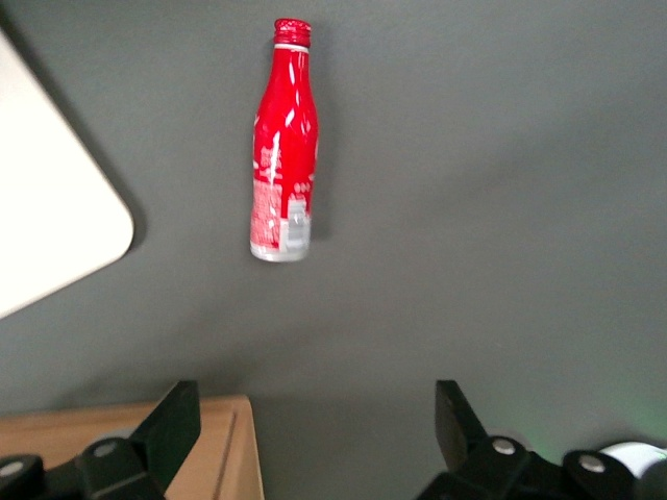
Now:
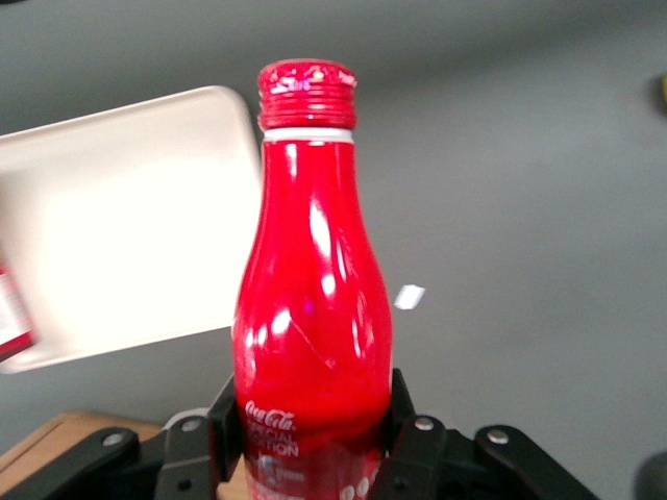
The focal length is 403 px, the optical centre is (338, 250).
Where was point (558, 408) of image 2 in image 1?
[486, 274]
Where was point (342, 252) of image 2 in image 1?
moved
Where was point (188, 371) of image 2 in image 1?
[34, 351]
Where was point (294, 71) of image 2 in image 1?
moved
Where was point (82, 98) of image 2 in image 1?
out of view
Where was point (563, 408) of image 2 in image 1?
[492, 272]
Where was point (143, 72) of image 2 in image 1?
out of view
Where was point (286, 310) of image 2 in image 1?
moved
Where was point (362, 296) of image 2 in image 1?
moved
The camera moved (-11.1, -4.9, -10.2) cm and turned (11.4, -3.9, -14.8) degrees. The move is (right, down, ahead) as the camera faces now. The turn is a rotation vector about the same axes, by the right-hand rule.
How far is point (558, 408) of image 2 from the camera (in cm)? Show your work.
Match in image 1: (486, 274)
Lens distortion: small
Without the rotation = (486, 274) rotated by (-11.4, 3.9, 14.8) degrees = (502, 402)
Shift in x = 502 - 558 = -56 px
Pixels from centre = 502 - 338 = 164 px
Depth = (focal length * move right - pixels from centre * move ahead) / shift = (403 * (-11.1) - 164 * (-10.2)) / (-56) = (-4473.3 - (-1672.8)) / (-56) = -2800.5 / (-56) = 50.0 cm
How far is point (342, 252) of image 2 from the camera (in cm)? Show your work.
Match in image 1: it moved, so can't triangulate
Depth by eye ≈ 11.3 cm
